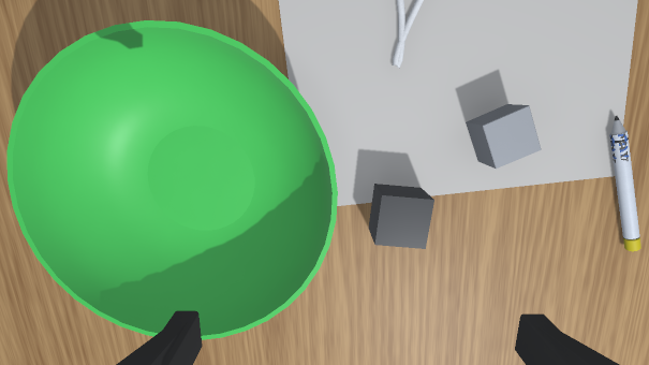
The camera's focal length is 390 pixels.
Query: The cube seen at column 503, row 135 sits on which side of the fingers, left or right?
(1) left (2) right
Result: (2)
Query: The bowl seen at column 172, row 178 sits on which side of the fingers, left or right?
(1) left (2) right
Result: (1)
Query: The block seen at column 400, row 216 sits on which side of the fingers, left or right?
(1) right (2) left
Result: (1)
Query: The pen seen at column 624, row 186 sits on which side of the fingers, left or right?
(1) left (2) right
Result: (2)
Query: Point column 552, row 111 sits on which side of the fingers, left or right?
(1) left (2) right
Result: (2)
